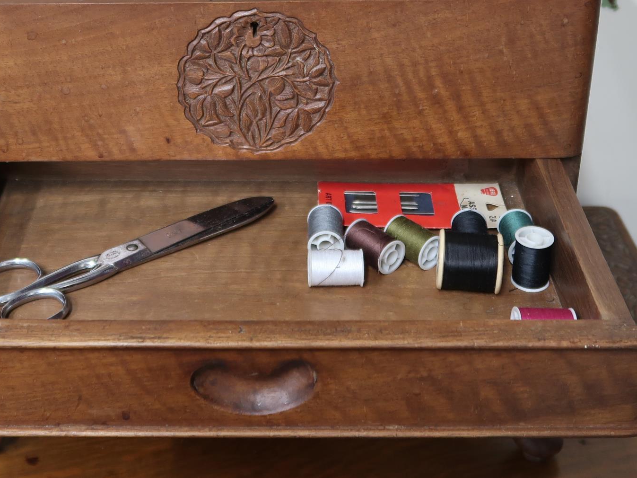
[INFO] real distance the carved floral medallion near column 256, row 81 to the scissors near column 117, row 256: 12.9cm
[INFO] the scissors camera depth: 82.4cm
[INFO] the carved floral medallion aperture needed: 9.2cm
